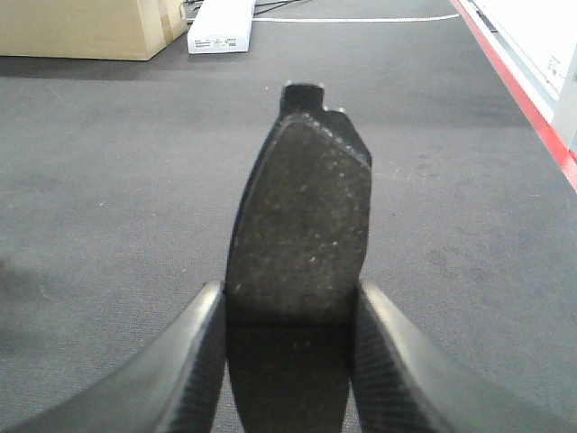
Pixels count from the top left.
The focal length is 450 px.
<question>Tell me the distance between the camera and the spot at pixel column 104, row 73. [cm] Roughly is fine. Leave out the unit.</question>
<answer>98</answer>
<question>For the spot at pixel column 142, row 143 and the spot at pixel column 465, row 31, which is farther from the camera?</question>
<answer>spot at pixel column 465, row 31</answer>
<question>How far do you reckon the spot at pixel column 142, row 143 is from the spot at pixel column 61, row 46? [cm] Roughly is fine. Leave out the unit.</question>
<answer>51</answer>
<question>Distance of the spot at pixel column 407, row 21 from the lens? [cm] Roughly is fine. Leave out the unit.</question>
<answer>121</answer>
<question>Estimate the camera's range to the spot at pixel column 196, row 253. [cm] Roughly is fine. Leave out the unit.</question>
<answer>50</answer>
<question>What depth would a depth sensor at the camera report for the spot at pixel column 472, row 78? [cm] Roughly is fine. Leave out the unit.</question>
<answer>88</answer>
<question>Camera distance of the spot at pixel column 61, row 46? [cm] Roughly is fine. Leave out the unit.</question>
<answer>104</answer>
